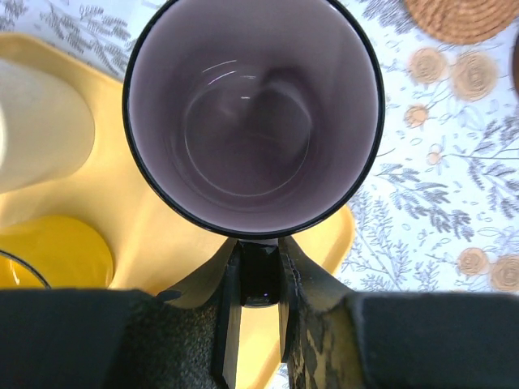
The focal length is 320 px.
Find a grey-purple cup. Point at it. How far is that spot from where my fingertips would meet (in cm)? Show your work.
Where the fingertips would meet: at (260, 237), depth ≈ 14.9 cm
Grey-purple cup: at (253, 97), depth ≈ 14.1 cm
Forward = object depth − fingertip depth = 14.1 − 14.9 = -0.8 cm
Right of the fingertips ≈ -0.3 cm
Down from the fingertips ≈ -6.3 cm
Total distance = √(forward² + right² + down²) = √((-0.8)² + (-0.3)² + (-6.3)²) = 6.4 cm
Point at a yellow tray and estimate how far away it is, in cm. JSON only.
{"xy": [157, 247], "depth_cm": 25.9}
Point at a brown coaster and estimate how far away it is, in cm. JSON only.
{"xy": [460, 22], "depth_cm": 23.8}
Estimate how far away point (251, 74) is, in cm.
13.5
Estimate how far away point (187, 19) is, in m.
0.101
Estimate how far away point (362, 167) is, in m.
0.097
